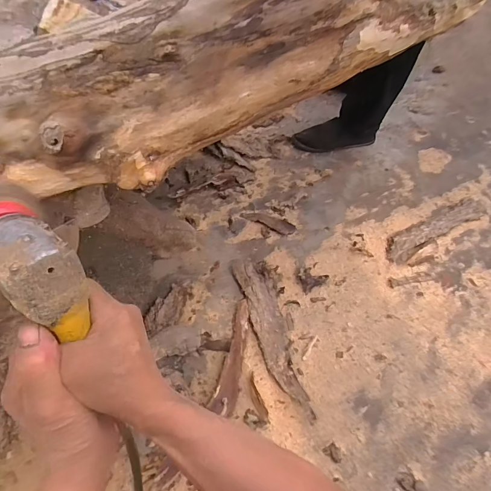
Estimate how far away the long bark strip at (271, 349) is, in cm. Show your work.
Opposite edges: (254, 263), (311, 420)
Physical size ≈ 37.3 cm
Size in the image = sqrt((311 - 254)^2 + (420 - 263)^2) = 167 px
Focal length ≈ 340 px
Distance = focal length * physical size / size in the image = 340 * 37.3 / 167 = 75.9 cm
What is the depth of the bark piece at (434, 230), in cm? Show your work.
Opposite edges: (386, 256), (478, 201)
Physical size ≈ 29.5 cm
Size in the image = sqrt((478 - 386)^2 + (256 - 201)^2) = 107 px
Distance = focal length * physical size / size in the image = 340 * 29.5 / 107 = 93.7 cm
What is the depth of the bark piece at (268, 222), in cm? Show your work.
Opposite edges: (243, 213), (291, 234)
Physical size ≈ 14.7 cm
Size in the image = sqrt((291 - 243)^2 + (234 - 213)^2) = 52 px
Distance = focal length * physical size / size in the image = 340 * 14.7 / 52 = 96.1 cm
